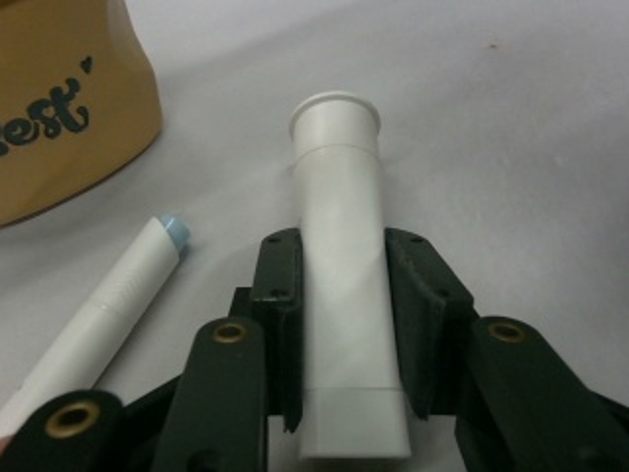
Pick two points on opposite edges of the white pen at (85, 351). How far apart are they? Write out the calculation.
Physical size ~ 1.3 cm
Edge pixels: (62, 333), (105, 367)
Size in the image = sqrt((105 - 62)**2 + (367 - 333)**2) = 55 px
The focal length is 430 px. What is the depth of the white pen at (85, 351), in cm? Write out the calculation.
Distance = focal length * physical size / size in the image = 430 * 1.3 / 55 = 10.2 cm
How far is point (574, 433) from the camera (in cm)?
5.0
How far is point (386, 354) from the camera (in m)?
0.077
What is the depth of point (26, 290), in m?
0.114
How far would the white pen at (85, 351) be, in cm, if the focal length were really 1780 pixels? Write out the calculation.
Distance = focal length * physical size / size in the image = 1780 * 1.3 / 55 = 42.1 cm
